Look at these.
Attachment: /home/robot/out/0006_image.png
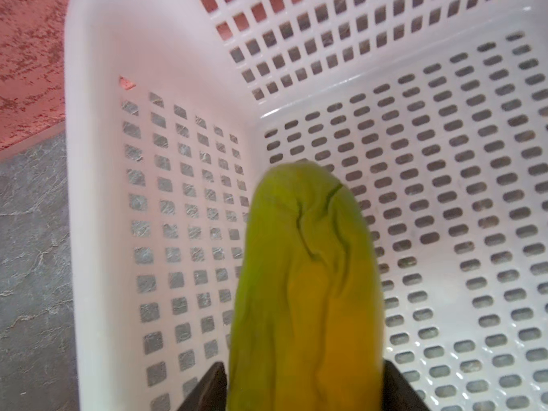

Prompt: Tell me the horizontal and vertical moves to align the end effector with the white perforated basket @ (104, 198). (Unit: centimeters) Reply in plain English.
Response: Approximately 7.5 cm left and 5.1 cm up.

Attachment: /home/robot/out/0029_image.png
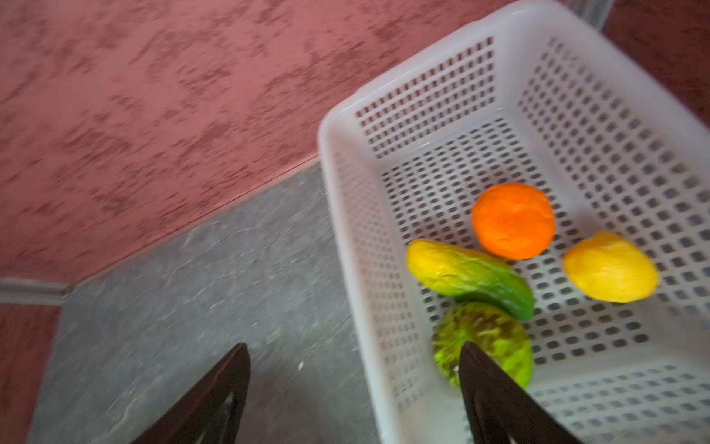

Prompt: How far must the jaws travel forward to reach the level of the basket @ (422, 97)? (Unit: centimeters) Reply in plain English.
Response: 27.1 cm in the pointing direction.

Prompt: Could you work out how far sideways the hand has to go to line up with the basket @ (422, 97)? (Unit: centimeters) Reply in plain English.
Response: 8.5 cm right, more or less.

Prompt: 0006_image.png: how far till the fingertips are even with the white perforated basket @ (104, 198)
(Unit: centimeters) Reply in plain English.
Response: Roughly 3.4 cm ahead of the tips.

